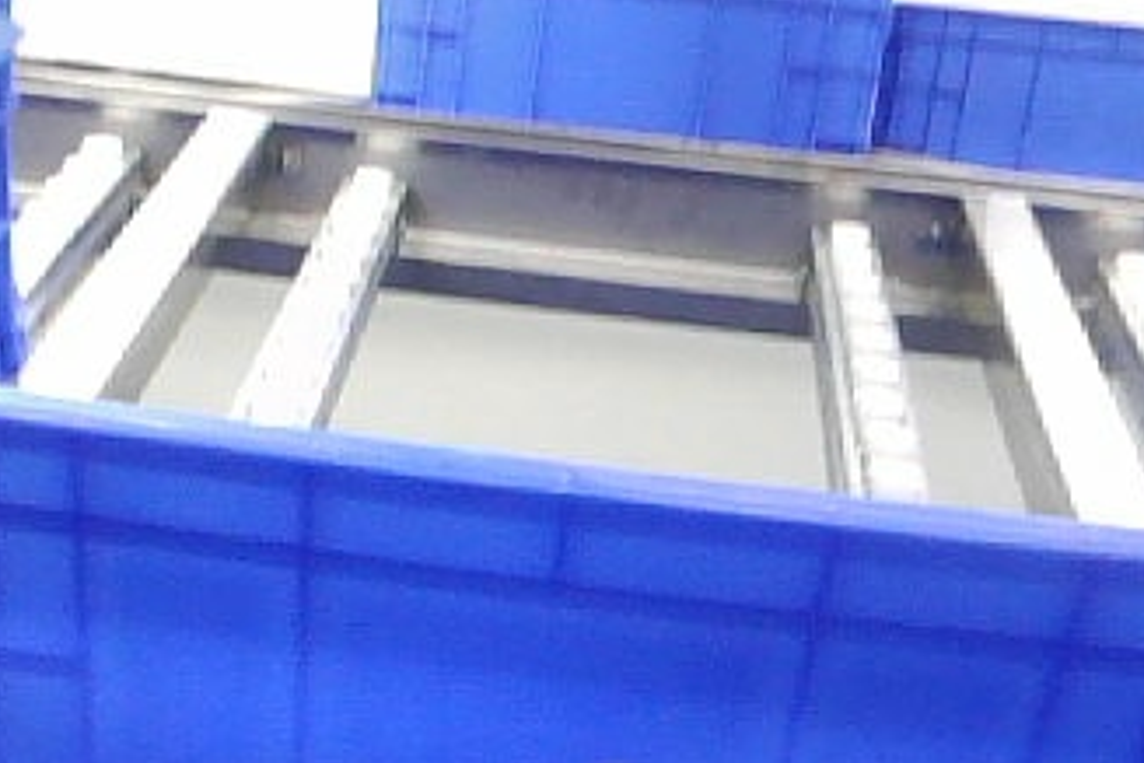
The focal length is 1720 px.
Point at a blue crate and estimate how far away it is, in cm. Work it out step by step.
Position in the image: (523, 29)
Edges: (378, 15), (879, 64)
Size in pixels = sqrt((879 - 378)^2 + (64 - 15)^2) = 503 px
Real size ≈ 42.1 cm
Distance from the camera = focal length * real size / size in pixels = 1720 * 42.1 / 503 = 144.0 cm
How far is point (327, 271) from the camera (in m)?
0.984
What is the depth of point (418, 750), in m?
0.500
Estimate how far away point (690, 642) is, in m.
0.468
